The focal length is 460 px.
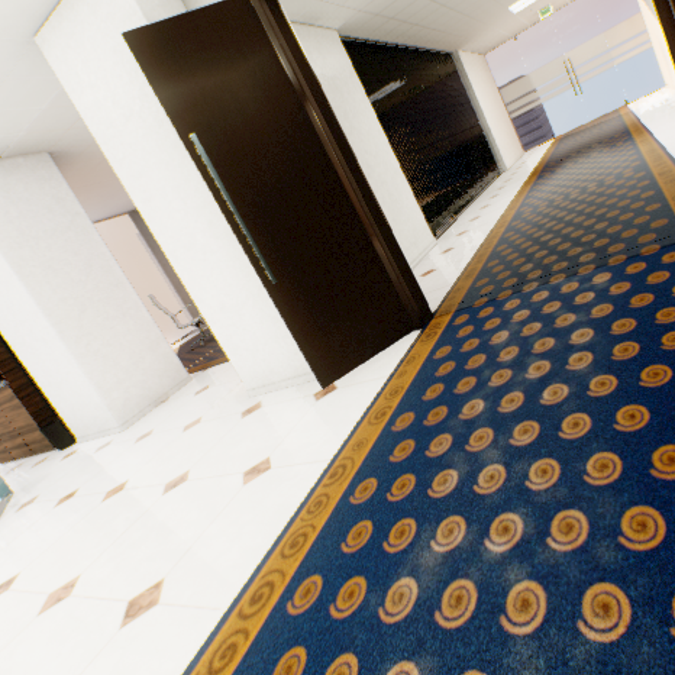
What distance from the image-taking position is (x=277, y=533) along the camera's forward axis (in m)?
1.99

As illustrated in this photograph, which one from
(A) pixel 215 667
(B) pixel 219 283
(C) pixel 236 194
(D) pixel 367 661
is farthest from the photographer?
(B) pixel 219 283

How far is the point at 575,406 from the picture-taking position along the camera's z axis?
1.66m

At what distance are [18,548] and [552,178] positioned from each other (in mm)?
7063

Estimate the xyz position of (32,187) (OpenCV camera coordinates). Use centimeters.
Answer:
(-317, -160, 506)

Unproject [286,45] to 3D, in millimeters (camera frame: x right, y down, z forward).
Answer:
(-325, -1879, 2858)

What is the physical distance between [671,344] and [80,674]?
2.48 metres

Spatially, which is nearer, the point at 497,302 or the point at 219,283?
the point at 497,302

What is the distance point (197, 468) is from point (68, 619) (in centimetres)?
98

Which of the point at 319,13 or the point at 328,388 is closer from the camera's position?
the point at 328,388

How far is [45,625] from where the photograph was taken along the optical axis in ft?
7.64

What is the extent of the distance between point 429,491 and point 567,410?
0.59m

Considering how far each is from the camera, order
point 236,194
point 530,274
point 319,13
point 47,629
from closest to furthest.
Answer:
1. point 47,629
2. point 236,194
3. point 530,274
4. point 319,13

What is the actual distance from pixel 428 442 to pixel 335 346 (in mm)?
1350

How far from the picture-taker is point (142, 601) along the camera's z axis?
6.79ft

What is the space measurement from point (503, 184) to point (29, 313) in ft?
25.4

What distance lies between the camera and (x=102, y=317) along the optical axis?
532 cm

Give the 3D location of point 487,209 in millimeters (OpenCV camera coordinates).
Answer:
(2314, -1979, 6782)

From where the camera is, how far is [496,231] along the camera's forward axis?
5.03 m

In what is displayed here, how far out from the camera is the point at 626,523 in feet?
3.81

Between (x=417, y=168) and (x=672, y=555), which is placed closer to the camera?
(x=672, y=555)

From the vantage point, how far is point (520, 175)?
8.46 m

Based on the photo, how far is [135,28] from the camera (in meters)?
2.83
